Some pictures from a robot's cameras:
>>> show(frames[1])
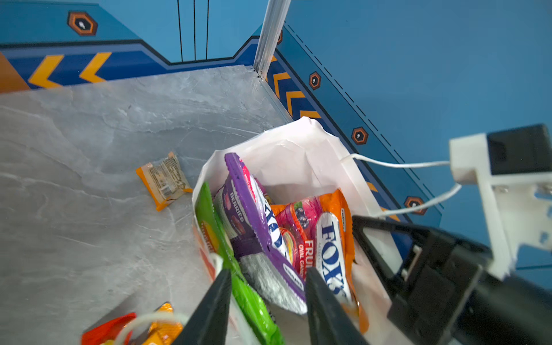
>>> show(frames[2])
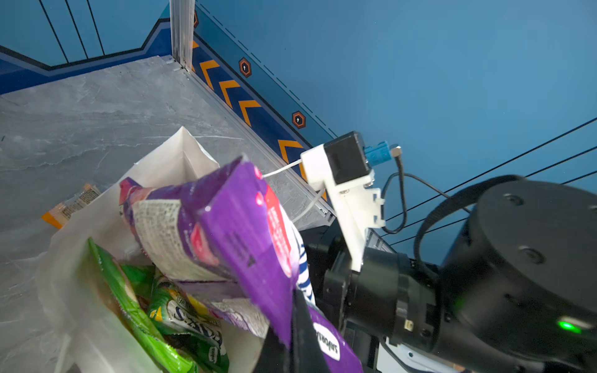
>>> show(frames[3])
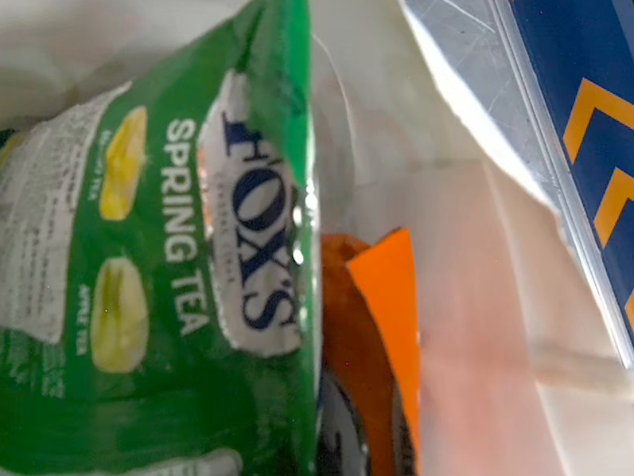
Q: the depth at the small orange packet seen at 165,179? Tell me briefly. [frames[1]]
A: Depth: 0.383 meters.
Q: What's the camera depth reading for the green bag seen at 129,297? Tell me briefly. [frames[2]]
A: 0.182 meters, roughly.
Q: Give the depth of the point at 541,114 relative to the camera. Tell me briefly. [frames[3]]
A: About 0.525 meters from the camera.
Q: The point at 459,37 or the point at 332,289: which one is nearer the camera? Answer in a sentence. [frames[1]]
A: The point at 332,289 is nearer.
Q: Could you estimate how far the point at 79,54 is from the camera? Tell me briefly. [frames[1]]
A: Maybe 0.418 meters.
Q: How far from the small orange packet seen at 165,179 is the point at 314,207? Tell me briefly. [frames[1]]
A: Looks like 0.310 meters.
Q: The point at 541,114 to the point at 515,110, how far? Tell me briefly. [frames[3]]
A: approx 0.092 meters
